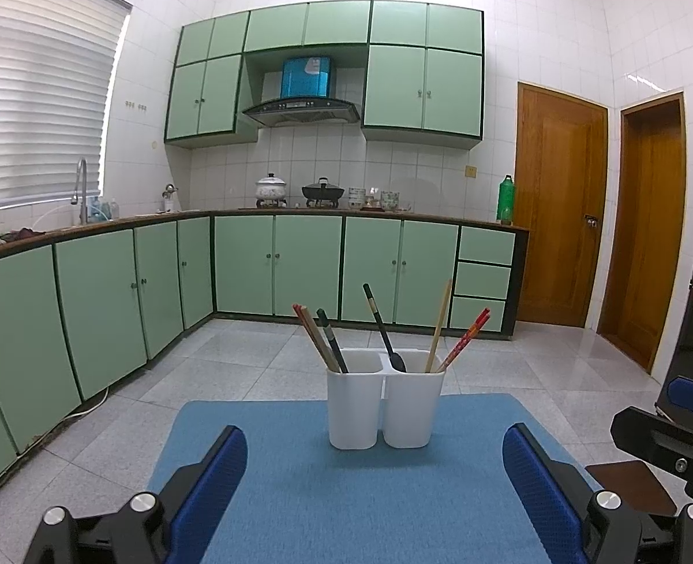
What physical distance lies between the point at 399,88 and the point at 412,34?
44.0 centimetres

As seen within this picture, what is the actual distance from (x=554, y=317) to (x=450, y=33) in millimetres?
2367

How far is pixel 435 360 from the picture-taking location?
0.458 m

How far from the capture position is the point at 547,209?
8.018ft

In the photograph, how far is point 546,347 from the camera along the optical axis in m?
2.116

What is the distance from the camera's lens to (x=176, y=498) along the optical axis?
0.073m

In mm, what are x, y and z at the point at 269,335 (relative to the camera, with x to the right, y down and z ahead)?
(-487, 326, 2170)

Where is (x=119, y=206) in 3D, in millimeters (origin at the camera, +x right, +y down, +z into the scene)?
(-1491, -542, 1956)

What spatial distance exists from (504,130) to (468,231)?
40.52 inches

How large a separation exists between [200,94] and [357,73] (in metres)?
1.180

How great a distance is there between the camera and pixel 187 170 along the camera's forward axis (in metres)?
2.712

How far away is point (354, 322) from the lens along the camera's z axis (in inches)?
91.52

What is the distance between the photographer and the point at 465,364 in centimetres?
183.5

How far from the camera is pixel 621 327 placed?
227.0 cm

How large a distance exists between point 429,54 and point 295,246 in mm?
1571

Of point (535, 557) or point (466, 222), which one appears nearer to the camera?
point (535, 557)

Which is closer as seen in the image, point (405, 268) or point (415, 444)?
point (415, 444)

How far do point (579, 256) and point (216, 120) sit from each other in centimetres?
299.1

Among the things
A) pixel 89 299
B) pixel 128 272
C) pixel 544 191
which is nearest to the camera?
pixel 89 299

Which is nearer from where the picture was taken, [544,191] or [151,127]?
[151,127]

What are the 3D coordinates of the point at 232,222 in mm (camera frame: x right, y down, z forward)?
(-763, -414, 2284)

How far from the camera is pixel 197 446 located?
418 mm

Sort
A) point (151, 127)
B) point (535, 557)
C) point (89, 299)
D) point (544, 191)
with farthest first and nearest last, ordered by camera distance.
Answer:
1. point (544, 191)
2. point (151, 127)
3. point (89, 299)
4. point (535, 557)
